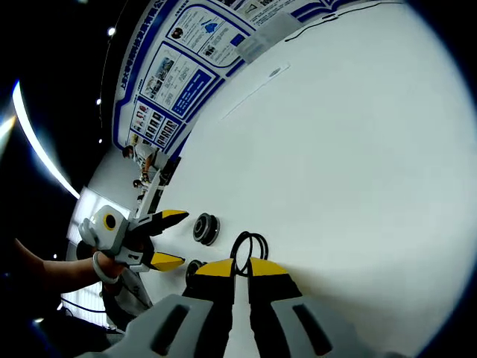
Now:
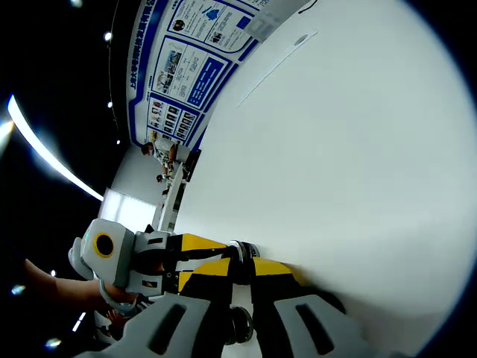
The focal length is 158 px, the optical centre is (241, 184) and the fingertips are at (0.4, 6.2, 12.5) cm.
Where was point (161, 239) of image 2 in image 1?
[148, 217]
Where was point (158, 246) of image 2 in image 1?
[147, 221]
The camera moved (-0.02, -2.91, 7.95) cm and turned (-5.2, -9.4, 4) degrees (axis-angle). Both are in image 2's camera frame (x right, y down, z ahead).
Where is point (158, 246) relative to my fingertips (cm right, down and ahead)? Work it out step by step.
Same point in image 1: (147, 221)
Lens distortion: too large to triangulate
Depth by eye ≈ 15.0 cm
Right of the camera ≈ -9.3 cm
Down from the camera ≈ 7.0 cm
Offset = (right, down, depth) - fingertips = (-9.3, 7.0, 15.0) - (0.4, 6.2, 12.5) = (-9.7, 0.8, 2.5) cm
Between the fingers? no
